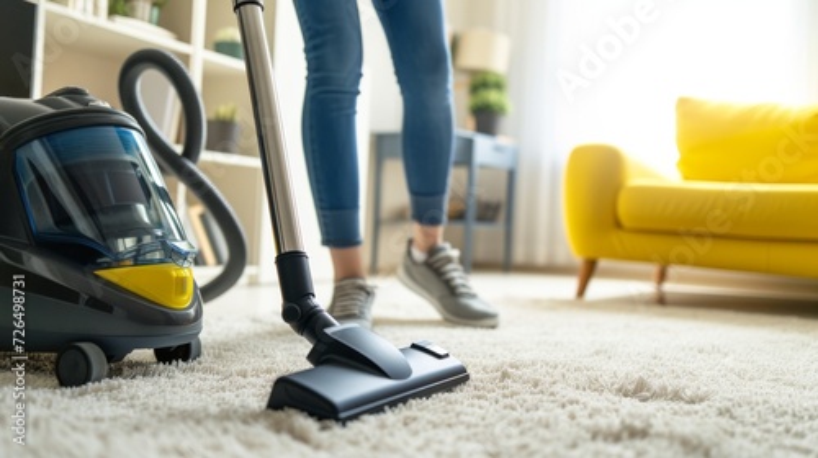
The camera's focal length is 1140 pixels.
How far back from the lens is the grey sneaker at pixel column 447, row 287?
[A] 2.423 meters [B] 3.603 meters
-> A
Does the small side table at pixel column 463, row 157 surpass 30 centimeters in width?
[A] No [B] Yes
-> B
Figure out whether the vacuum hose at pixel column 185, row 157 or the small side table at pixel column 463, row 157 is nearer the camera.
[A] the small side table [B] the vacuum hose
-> B
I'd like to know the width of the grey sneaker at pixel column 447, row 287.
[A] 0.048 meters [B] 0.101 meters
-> B
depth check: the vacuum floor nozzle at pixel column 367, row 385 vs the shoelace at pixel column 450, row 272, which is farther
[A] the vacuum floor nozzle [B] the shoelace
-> B
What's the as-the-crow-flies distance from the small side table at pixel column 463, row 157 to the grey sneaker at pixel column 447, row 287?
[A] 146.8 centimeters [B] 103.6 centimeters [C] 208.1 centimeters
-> C
